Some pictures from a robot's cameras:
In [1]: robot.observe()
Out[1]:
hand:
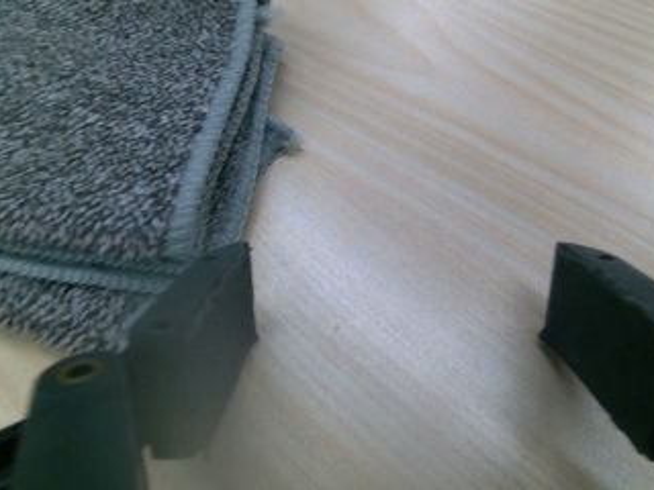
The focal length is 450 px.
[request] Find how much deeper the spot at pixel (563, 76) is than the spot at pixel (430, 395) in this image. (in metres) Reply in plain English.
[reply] The spot at pixel (563, 76) is farther from the camera than the spot at pixel (430, 395) by 0.04 metres.
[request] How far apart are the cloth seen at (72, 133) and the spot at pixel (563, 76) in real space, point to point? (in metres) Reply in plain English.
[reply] Measured point to point, the cloth seen at (72, 133) and the spot at pixel (563, 76) are 0.15 metres apart.
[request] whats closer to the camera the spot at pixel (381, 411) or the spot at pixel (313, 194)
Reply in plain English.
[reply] In the depth comparison of the spot at pixel (381, 411) and the spot at pixel (313, 194), the closer one is the spot at pixel (381, 411).
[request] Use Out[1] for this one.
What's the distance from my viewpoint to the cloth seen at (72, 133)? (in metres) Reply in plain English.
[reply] The cloth seen at (72, 133) lies at roughly 0.11 metres from the camera.
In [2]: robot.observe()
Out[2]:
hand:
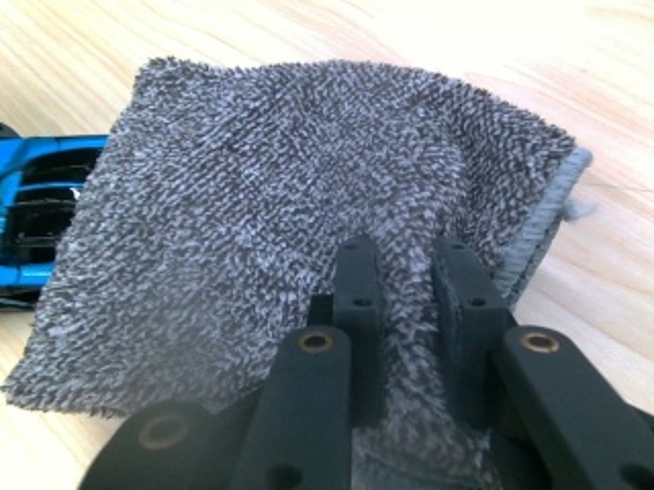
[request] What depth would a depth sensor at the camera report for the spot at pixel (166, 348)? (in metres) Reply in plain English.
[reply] The range from the camera to the spot at pixel (166, 348) is 0.10 metres.
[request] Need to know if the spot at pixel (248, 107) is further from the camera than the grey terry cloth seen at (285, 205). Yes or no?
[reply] Yes
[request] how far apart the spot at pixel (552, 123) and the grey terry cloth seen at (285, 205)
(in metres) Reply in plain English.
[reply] Measured in 3D, the distance from the spot at pixel (552, 123) to the grey terry cloth seen at (285, 205) is 0.13 metres.
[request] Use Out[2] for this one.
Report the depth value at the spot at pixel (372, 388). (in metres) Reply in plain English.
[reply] Seen from the camera, the spot at pixel (372, 388) lies at a depth of 0.07 metres.
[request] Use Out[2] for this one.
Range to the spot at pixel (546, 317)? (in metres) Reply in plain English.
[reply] As far as I can tell, the spot at pixel (546, 317) is 0.15 metres from the camera.
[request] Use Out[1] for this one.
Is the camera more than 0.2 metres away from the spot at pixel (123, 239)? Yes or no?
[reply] No
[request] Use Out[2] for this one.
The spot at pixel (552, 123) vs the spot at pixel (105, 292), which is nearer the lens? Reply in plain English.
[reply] Between the spot at pixel (105, 292) and the spot at pixel (552, 123), the nearer to the camera turns out to be the spot at pixel (105, 292).
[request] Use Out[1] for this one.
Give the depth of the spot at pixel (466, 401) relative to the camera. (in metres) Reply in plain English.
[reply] The spot at pixel (466, 401) lies at roughly 0.10 metres from the camera.
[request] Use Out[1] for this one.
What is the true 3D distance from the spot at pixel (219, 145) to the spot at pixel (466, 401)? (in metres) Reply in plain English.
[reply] Measured in 3D, the distance from the spot at pixel (219, 145) to the spot at pixel (466, 401) is 0.08 metres.
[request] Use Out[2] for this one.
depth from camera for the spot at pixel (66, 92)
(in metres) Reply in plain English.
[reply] The spot at pixel (66, 92) sits 0.22 metres from the camera.
